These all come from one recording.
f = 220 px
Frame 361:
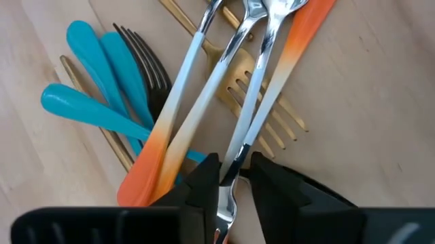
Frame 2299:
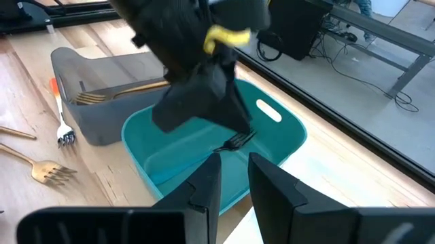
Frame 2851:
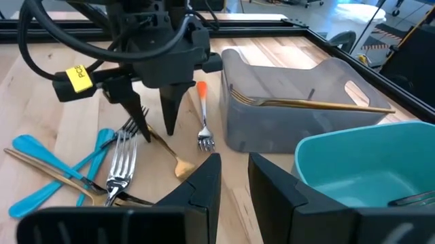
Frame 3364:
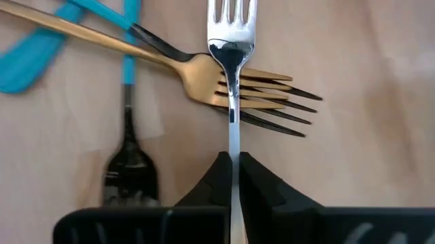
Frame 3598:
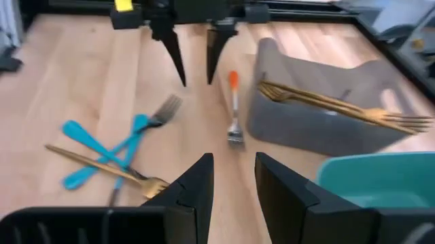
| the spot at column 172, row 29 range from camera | 25 cm. |
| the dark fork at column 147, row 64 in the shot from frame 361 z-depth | 12 cm. |
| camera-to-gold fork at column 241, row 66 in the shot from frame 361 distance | 11 cm. |
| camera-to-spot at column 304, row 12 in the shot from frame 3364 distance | 13 cm. |
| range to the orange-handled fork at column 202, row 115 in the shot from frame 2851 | 33 cm. |
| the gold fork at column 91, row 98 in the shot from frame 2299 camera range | 36 cm. |
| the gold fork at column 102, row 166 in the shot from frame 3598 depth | 25 cm. |
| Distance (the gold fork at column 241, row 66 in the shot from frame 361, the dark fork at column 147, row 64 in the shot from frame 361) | 5 cm. |
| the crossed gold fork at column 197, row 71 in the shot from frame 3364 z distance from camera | 11 cm. |
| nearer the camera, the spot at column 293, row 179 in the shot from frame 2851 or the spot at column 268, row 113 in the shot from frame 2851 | The spot at column 293, row 179 in the shot from frame 2851. |
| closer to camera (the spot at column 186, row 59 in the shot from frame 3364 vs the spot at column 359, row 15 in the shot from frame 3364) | The spot at column 186, row 59 in the shot from frame 3364. |
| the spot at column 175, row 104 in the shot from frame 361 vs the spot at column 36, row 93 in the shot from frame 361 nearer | The spot at column 175, row 104 in the shot from frame 361. |
